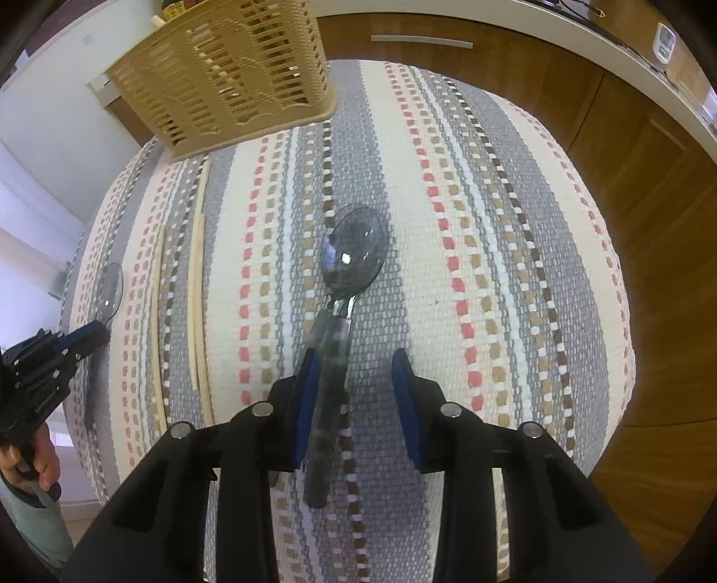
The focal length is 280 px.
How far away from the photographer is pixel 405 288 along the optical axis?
14.8 centimetres

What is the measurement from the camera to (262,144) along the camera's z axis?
0.21m

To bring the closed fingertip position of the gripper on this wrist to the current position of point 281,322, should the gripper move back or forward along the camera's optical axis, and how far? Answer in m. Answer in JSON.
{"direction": "forward", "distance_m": 0.023}

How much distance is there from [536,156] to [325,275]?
0.19 m

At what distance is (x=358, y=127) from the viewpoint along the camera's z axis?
0.645ft

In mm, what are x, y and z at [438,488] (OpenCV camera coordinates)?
(42, 101, 111)

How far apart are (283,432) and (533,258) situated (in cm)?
15.8

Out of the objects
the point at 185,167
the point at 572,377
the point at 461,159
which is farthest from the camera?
the point at 185,167

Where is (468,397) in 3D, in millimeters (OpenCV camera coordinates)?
(57, 54, 125)

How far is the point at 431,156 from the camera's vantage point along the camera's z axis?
0.577 ft

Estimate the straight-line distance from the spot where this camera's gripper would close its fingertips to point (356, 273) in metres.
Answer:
0.05

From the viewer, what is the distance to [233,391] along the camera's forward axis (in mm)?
142

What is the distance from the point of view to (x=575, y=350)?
120 millimetres

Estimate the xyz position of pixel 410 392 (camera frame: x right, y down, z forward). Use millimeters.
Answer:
(18, 34, 88)

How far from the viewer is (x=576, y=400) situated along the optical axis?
0.364 feet

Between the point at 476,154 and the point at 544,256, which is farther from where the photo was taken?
the point at 476,154

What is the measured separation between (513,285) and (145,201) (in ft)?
1.10

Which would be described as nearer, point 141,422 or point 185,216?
point 141,422

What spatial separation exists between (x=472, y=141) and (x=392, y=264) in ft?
0.41

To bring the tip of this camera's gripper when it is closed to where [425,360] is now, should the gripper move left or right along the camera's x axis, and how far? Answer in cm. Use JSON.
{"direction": "right", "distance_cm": 3.3}

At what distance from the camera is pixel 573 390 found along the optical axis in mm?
113

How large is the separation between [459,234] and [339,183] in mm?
86

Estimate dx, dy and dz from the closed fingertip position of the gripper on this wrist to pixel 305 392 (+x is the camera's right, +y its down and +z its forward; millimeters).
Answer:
(-19, -2, -40)

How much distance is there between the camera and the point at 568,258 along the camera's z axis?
0.14 metres

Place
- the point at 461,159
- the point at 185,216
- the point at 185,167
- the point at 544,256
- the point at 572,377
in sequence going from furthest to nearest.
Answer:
1. the point at 185,167
2. the point at 185,216
3. the point at 461,159
4. the point at 544,256
5. the point at 572,377

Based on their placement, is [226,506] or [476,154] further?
[476,154]

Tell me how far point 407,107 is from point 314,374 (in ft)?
0.73
